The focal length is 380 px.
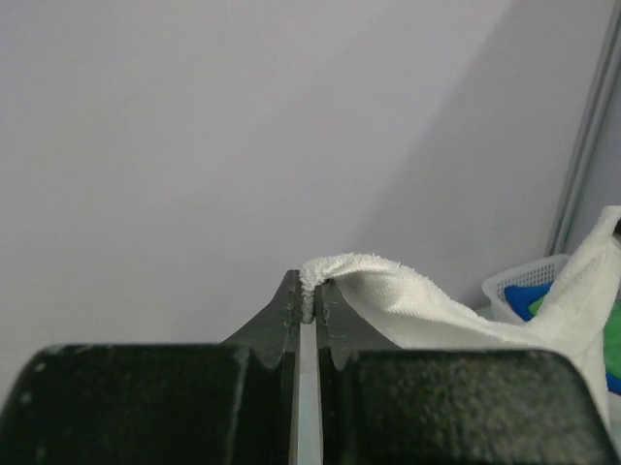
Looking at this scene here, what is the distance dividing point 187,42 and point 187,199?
208 millimetres

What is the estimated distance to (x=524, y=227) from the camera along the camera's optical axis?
2.783 ft

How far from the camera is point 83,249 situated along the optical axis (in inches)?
21.14

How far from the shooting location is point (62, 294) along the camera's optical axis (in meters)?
0.559

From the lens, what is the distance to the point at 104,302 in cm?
58.7

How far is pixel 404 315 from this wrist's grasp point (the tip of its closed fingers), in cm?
4.5

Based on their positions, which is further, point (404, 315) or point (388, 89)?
point (388, 89)

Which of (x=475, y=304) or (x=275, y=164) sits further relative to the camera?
(x=475, y=304)

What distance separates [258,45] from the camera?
1.606 ft

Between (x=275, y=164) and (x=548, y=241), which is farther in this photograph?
(x=548, y=241)

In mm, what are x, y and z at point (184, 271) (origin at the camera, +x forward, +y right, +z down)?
(610, -208, 58)

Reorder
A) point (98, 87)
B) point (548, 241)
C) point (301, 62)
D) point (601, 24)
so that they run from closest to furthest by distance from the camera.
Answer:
point (98, 87) → point (301, 62) → point (601, 24) → point (548, 241)

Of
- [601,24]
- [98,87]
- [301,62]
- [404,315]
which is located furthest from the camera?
[601,24]

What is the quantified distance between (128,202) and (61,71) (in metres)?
0.176

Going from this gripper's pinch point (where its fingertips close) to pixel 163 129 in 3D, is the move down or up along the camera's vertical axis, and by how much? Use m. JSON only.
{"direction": "up", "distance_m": 0.158}

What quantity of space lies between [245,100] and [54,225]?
1.010 feet

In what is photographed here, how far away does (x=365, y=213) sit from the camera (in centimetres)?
67.7

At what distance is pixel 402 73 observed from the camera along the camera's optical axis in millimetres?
576

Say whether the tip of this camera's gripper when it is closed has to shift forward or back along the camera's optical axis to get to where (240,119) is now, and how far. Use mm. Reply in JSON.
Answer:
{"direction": "forward", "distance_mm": 377}

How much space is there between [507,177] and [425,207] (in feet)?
0.631

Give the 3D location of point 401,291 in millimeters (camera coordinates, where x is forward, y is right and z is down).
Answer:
(160, 37, 23)

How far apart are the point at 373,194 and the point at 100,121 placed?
0.423 m

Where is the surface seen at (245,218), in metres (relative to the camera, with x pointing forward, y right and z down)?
(0.601, -0.108, -0.027)

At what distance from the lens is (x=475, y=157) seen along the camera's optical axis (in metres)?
0.703

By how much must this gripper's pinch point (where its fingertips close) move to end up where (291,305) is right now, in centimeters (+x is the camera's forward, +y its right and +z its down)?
(-4.5, -0.4, 0.2)

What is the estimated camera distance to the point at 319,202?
635 mm

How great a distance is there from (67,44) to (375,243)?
1.788 feet
